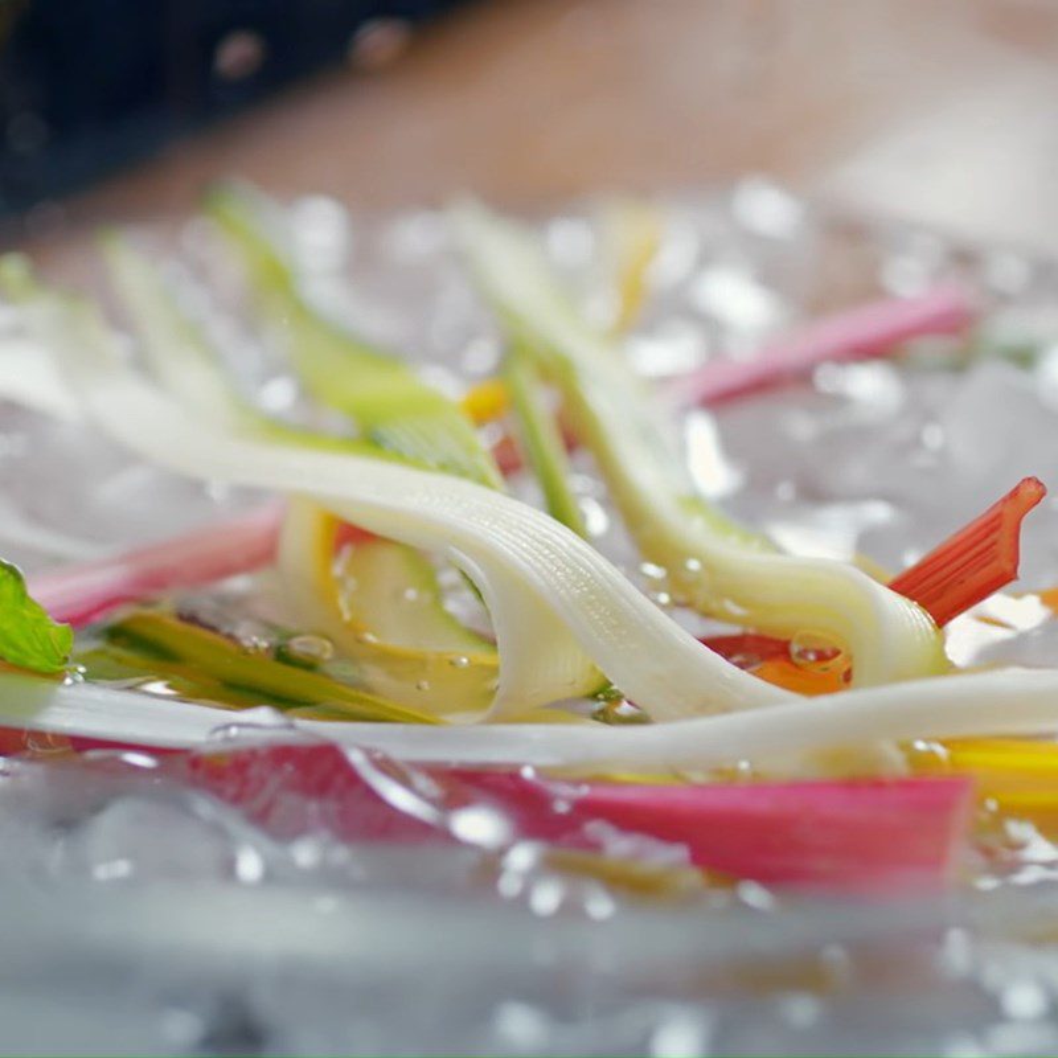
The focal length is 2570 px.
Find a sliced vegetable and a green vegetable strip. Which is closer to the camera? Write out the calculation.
Sliced vegetable: at (653, 812), depth ≈ 21.8 cm
Green vegetable strip: at (443, 520), depth ≈ 24.5 cm
Compare the depths: 21.8 < 24.5
Closer: sliced vegetable
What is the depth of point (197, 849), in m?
0.219
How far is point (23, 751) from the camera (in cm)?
23.4
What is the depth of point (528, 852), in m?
0.218
